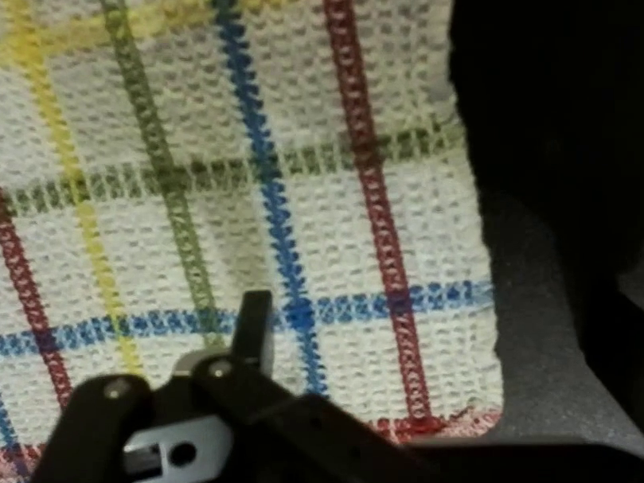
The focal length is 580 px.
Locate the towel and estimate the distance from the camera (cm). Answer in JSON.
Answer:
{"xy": [195, 235], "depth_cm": 18.0}

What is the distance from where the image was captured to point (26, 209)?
18.7 cm

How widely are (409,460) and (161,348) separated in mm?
127

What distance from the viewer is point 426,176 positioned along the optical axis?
164mm

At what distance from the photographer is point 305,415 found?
0.094m

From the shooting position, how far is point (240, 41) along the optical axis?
0.161m

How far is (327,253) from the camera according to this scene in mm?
174

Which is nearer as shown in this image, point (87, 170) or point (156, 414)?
point (156, 414)

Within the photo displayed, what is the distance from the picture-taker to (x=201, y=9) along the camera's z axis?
0.161 metres

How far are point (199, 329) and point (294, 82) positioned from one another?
8.3cm

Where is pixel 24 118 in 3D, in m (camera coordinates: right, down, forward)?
(-0.090, -0.037, 0.179)

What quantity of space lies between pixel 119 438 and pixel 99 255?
0.104m

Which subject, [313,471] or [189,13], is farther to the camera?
[189,13]

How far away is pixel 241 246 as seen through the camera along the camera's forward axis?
0.178 meters

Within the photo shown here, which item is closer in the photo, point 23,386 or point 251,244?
point 251,244

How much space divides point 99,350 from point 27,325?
0.089ft

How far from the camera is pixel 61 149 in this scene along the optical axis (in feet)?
0.587

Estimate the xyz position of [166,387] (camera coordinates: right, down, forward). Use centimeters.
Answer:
(-3.2, 3.0, 11.9)
